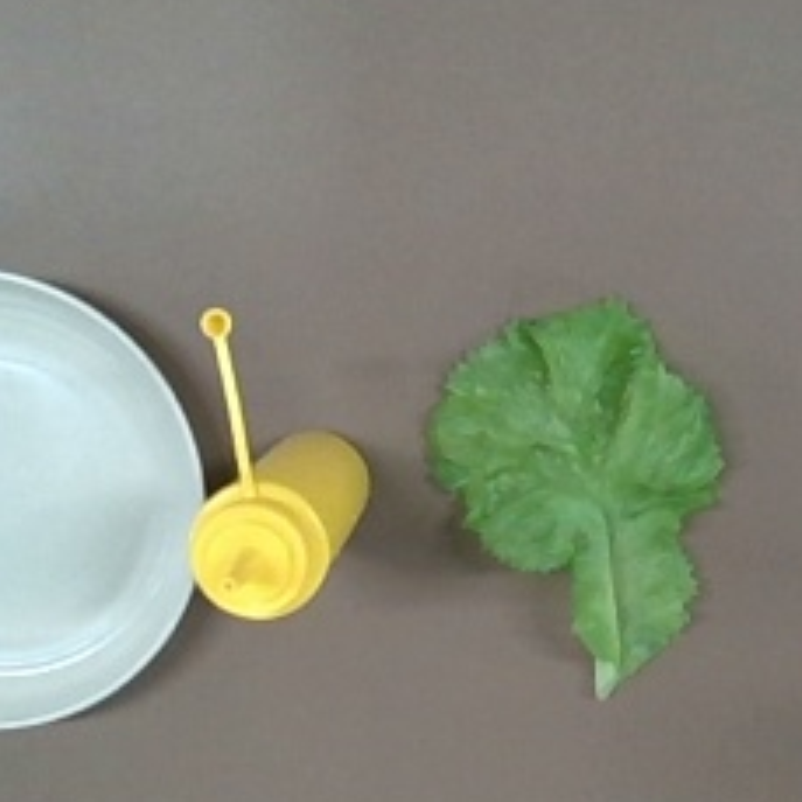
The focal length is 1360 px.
How far would I have to move to get from the green lettuce leaf seen at (579,457) to the yellow squeeze bottle seen at (274,527) in a straight line?
Answer: roughly 17.0 cm
Any idea how wide the green lettuce leaf seen at (579,457) is?
Answer: roughly 10.7 cm
What distance separates the green lettuce leaf seen at (579,457) from the camera?
Answer: roughly 57.2 cm
